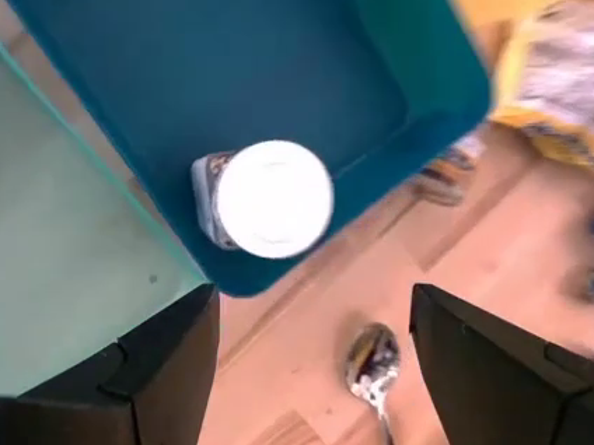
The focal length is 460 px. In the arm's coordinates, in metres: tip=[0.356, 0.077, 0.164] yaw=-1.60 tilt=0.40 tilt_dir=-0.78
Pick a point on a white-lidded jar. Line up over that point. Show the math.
White-lidded jar: pixel (264, 188)
Spot straight below the gripper: (257, 263)
Error right in the image ≈ 0.003 m
Error up in the image ≈ 0.028 m
Image right, in the arm's axes = (cos(yaw), sin(yaw)) = (cos(-1.60), sin(-1.60)) = (-0.029, -1.000)
Image up, in the arm's axes = (-sin(yaw), cos(yaw)) = (1.000, -0.029)
Move = error right × image right + error up × image up = 0.003 × (-0.029, -1.000) + 0.028 × (1.000, -0.029) = (0.028, -0.004) m
Target = tip + move = (0.356, 0.077) + (0.028, -0.004) = (0.384, 0.073) m
Distance to move = √(0.028² + (-0.004)²) = 0.028 m
Lined up before moving (within 0.02 m)? 0.028 ≥ 0.02, so no
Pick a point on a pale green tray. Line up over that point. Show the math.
Pale green tray: pixel (2, 265)
Spot straight below the gripper: (257, 263)
Error right in the image ≈ -0.117 m
Error up in the image ≈ -0.012 m
Image right, in the arm's axes = (cos(yaw), sin(yaw)) = (cos(-1.60), sin(-1.60)) = (-0.029, -1.000)
Image up, in the arm's axes = (-sin(yaw), cos(yaw)) = (1.000, -0.029)
Move = error right × image right + error up × image up = -0.117 × (-0.029, -1.000) + (-0.012) × (1.000, -0.029) = (-0.009, 0.117) m
Target = tip + move = (0.356, 0.077) + (-0.009, 0.117) = (0.347, 0.194) m
Distance to move = √((-0.009)² + 0.117²) = 0.117 m
Lined up before moving (within 0.02 m)? 0.117 ≥ 0.02, so no
